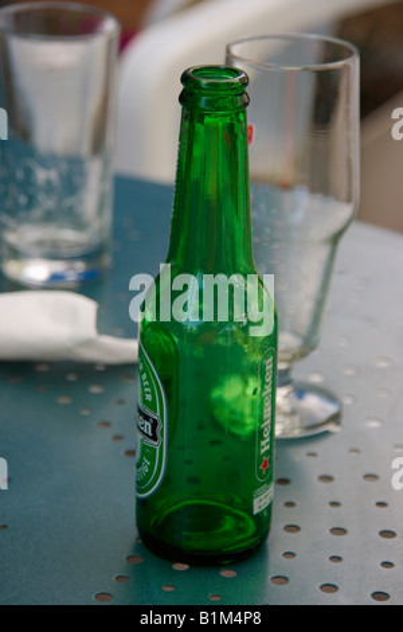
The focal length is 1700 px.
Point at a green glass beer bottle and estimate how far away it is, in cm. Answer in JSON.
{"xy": [208, 348], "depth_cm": 75.8}
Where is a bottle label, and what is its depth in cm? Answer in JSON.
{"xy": [265, 432], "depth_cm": 77.0}
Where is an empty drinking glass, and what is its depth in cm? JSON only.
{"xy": [300, 191], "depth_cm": 86.7}
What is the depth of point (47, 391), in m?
0.925
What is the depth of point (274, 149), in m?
0.851
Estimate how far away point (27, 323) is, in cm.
94.7
